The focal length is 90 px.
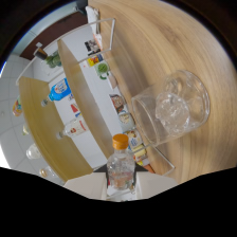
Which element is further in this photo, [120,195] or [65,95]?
[120,195]

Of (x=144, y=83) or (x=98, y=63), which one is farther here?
(x=98, y=63)

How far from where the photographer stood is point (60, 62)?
5.80 inches

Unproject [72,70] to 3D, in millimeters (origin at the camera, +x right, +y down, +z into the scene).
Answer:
(-104, -111, 169)

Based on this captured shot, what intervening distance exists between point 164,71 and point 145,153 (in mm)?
666

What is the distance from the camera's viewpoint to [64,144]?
29.0 cm

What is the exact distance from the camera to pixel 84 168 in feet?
1.095

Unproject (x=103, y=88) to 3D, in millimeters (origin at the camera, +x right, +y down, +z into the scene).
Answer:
(-335, -671, 1918)

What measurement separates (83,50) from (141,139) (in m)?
2.351

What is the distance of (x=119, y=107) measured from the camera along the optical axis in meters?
0.558

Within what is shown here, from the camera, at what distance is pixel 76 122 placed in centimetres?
18.1

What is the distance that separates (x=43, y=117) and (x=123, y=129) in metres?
0.463

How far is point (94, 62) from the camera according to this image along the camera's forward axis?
20.89 inches

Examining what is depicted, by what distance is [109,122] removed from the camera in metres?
2.073

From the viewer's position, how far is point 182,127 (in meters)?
0.073

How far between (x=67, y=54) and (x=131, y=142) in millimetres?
577

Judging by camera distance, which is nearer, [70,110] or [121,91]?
[121,91]
